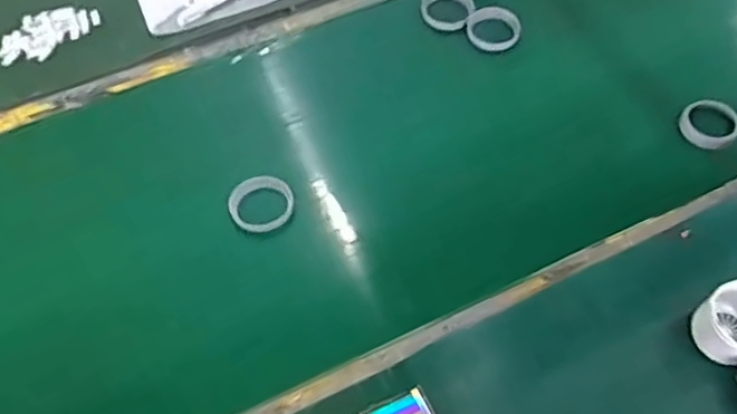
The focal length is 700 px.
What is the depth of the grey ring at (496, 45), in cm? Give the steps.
Opposite edges: (464, 29), (522, 29)
Physical span ≈ 6.6 cm
Span in the image = 522 - 464 = 58 px
Distance = focal length × physical span / span in the image = 700 × 6.6 / 58 = 79.7 cm
